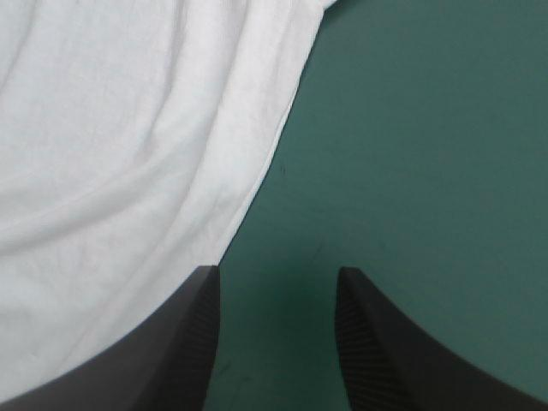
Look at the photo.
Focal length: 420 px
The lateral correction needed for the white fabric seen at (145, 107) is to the left.
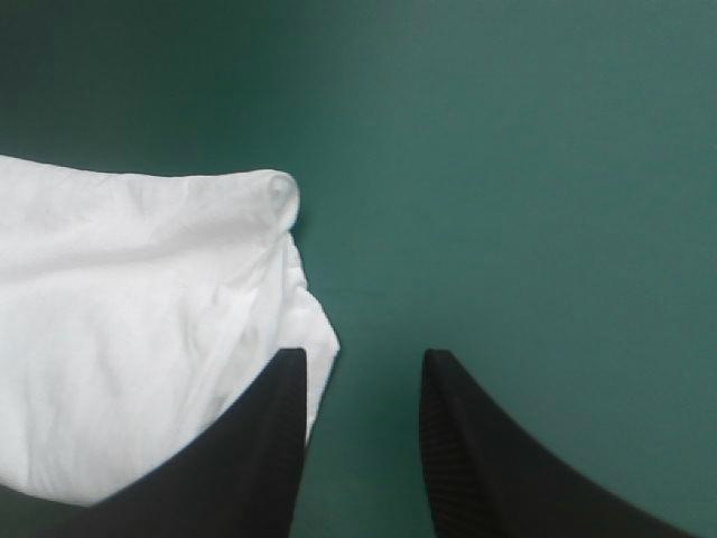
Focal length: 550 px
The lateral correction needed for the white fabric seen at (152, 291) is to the left.
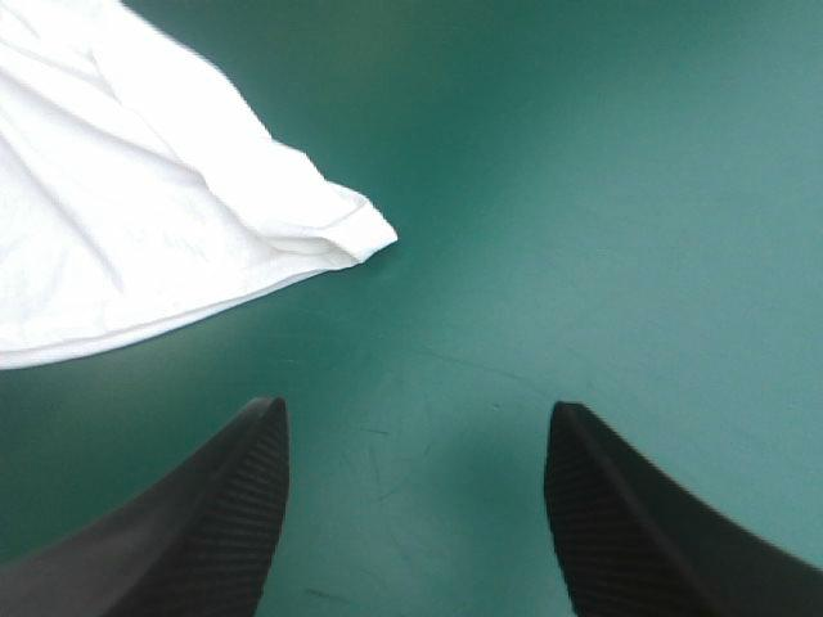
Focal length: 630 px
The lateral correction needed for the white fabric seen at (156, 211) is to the left.
